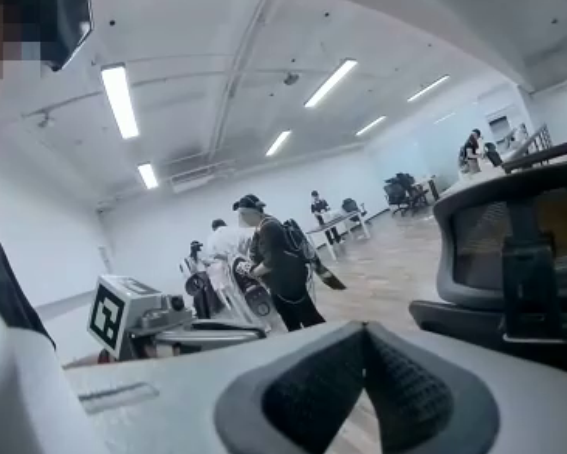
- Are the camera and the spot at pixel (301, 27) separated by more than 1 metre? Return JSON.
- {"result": true}
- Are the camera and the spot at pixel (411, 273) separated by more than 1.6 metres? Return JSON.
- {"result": true}
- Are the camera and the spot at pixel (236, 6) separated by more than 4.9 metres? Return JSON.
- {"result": false}
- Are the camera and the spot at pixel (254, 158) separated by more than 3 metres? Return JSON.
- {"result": true}
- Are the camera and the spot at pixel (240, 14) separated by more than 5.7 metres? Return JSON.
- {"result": false}
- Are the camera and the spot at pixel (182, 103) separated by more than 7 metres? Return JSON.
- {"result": false}
